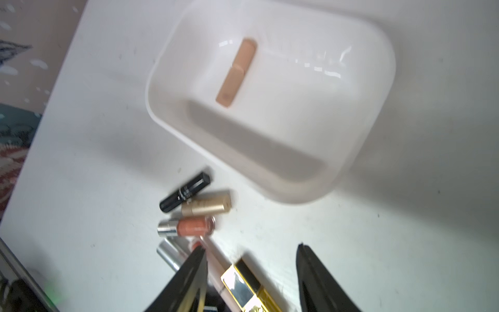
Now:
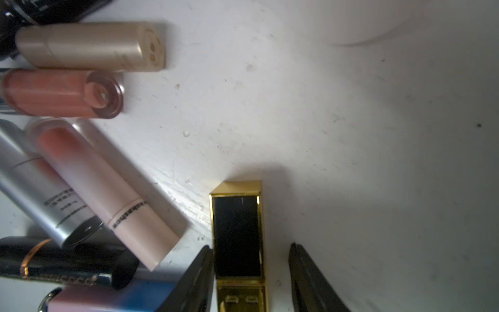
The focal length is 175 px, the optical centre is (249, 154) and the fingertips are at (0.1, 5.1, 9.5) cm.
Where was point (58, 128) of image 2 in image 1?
[197, 241]
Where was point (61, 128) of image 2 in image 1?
[198, 241]
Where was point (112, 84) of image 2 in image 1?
[212, 219]
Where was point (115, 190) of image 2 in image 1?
[216, 265]
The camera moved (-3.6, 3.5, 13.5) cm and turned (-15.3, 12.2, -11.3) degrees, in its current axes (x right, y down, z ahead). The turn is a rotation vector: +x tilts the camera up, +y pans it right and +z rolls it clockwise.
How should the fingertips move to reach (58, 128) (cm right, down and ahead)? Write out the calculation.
Match in image 1: (197, 241)
Lens distortion: small
Corrected for the turn = (197, 241) rotated by (15.3, -12.2, 11.3) degrees = (147, 179)
Shift in x = 147 - 58 = 89 px
Pixels from centre = 147 - 249 = -102 px
Depth = (focal length * move right - pixels from centre * move ahead) / shift = (175 * (-3.6) - (-102) * 13.5) / 89 = (-630 - (-1377)) / 89 = 747 / 89 = 8.4 cm
Right of the camera = (x - centre x) * depth / focal length = (58 - 249) * 8.4 / 175 = -9.2 cm
Down from the camera = (y - centre y) * depth / focal length = (128 - 154) * 8.4 / 175 = -1.2 cm
From the fingertips = (right, down, depth) - fingertips = (-9.2, -1.2, 8.4) - (0.1, 5.1, 9.5) = (-9.3, -6.3, -1.1) cm
Between the fingers? no
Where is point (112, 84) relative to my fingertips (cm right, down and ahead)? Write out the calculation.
Match in image 1: (212, 219)
Lens distortion: small, but non-square pixels can throw off triangulation
Depth by eye ≈ 8.9 cm
Right of the camera ≈ -7.0 cm
Down from the camera ≈ -3.3 cm
From the fingertips = (right, down, depth) - fingertips = (-7.0, -3.3, 8.9) - (0.1, 5.1, 9.5) = (-7.1, -8.4, -0.6) cm
Between the fingers? no
